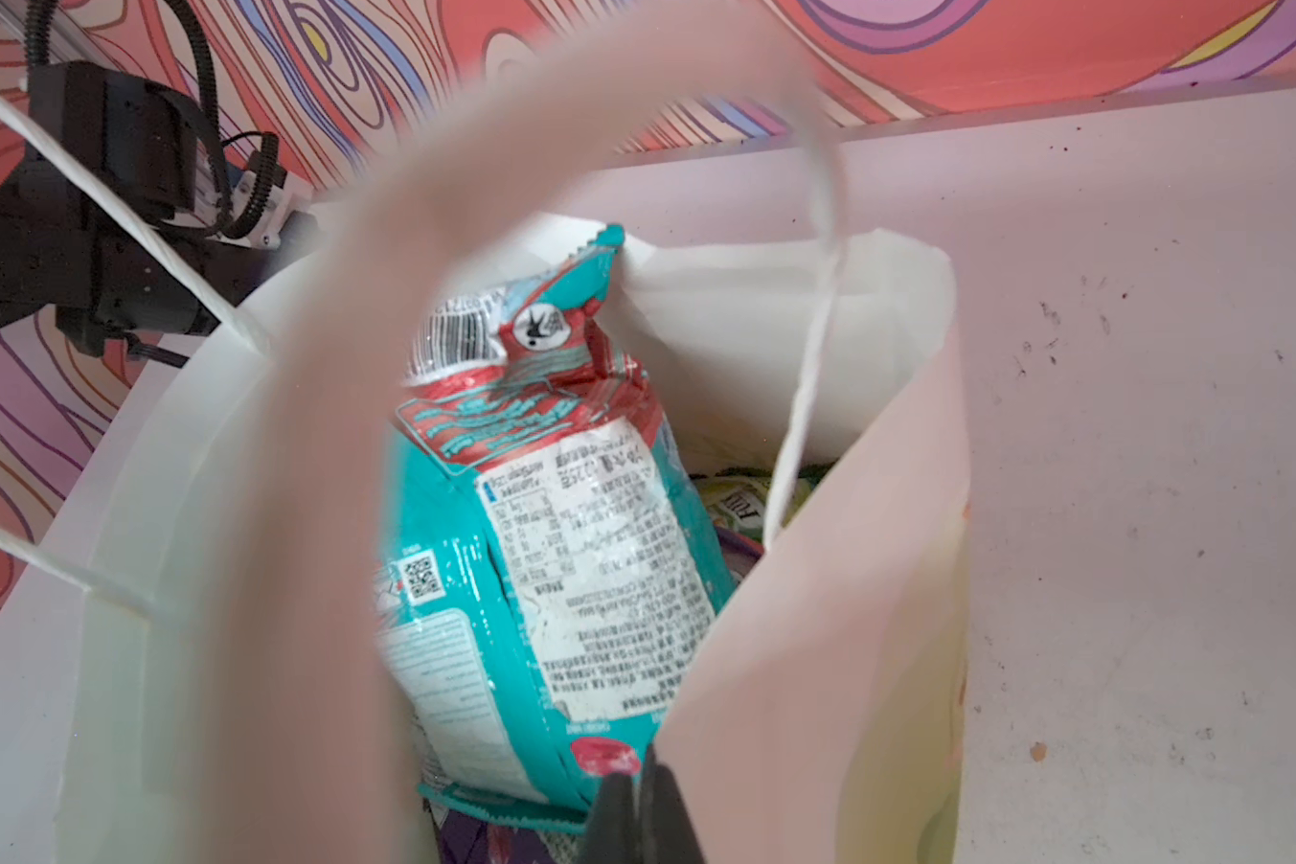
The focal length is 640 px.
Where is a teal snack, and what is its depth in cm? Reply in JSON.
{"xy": [552, 579], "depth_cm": 17.0}
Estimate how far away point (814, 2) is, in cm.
46.2
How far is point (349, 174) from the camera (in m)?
0.718
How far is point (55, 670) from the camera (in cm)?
51.7
